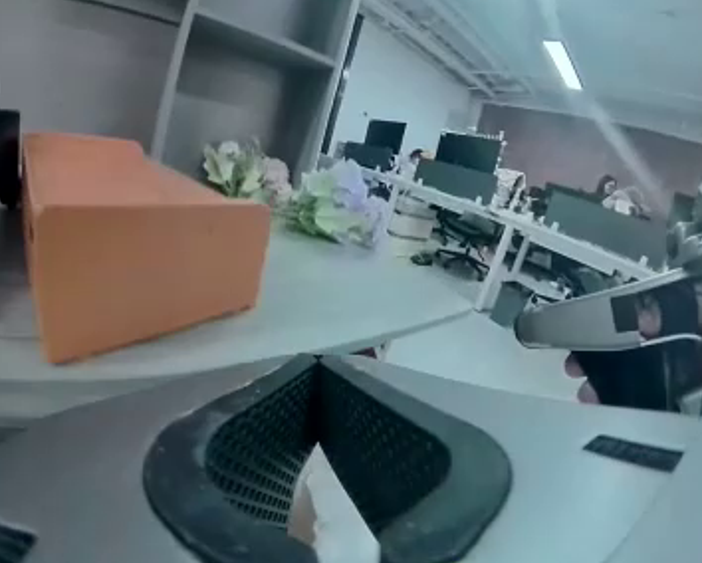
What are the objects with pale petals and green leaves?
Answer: They are bunches of flowers.
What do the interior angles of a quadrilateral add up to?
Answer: 360 degrees
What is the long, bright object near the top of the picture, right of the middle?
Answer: It is a ceiling light.
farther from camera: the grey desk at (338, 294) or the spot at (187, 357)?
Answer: grey desk at (338, 294)
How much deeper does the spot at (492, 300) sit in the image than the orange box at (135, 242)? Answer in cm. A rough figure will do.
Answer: 238
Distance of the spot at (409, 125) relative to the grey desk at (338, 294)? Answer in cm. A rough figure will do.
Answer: 452
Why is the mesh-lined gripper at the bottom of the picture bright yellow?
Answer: The gripper isn't yellow; it is dark, close to black.
